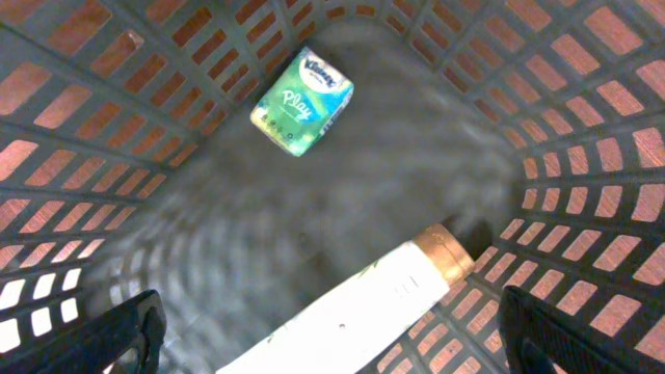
Guess how far the green tissue pack is from the lens. (in cm) Roughly is fine.
26
Measure the gap from the fingertips to the copper-coloured cap. (in cm) Roughly is fine.
18
how far in front of the tool tip is the white cylindrical bottle, along the approach
(in cm) Roughly is fine.
12
Find the gripper displacement, left-right and up-down in the camera view, that aligns it with the white cylindrical bottle. (in cm) Roughly is fine.
2 right and 12 down
If you want to line up with the green tissue pack, is it a left or a right move?
left
